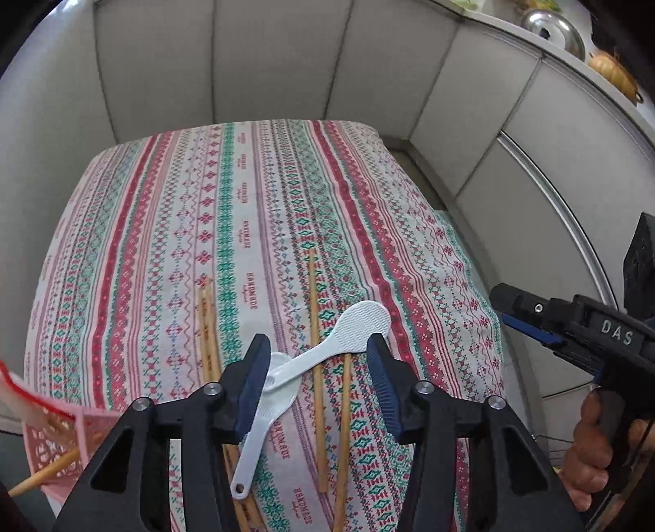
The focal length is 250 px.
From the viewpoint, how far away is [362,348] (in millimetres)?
226

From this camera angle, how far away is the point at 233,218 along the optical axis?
286 millimetres

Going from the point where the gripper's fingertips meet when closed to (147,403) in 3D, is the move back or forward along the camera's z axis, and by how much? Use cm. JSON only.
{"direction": "back", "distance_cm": 7.0}

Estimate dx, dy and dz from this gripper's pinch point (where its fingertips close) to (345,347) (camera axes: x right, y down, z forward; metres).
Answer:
(0.024, 0.030, 0.092)

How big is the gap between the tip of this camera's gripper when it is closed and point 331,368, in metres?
0.101

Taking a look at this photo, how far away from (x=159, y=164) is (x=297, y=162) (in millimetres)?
226

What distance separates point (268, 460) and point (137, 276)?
23.0 centimetres

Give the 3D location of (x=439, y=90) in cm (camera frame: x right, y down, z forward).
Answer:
(46.6, -72.4, 69.4)

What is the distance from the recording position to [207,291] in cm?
23.6

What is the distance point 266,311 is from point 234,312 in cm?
3.1

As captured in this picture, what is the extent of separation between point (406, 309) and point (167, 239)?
284 millimetres

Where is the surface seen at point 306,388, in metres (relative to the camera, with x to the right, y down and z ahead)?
(-0.012, 0.098, 0.206)

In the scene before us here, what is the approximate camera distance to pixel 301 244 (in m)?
0.284

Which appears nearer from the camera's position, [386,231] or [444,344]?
[444,344]

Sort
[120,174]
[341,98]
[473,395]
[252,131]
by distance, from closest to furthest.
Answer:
1. [473,395]
2. [120,174]
3. [252,131]
4. [341,98]

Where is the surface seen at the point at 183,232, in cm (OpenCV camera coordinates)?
(-16.2, -5.3, 26.5)

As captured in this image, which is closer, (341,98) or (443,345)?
(443,345)

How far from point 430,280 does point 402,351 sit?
0.098 metres

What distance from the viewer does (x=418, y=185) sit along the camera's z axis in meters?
0.930

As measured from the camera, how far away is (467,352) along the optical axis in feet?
0.813

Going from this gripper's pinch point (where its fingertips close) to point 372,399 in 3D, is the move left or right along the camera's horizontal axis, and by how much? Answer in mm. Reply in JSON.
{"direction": "right", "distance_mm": 48}

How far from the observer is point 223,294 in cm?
23.8

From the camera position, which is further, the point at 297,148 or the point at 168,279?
the point at 297,148

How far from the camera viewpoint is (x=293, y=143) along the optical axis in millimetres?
381

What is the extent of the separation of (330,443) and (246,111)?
3.068 ft

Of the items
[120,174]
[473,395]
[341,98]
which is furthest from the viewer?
[341,98]

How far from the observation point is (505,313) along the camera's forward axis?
0.131 m
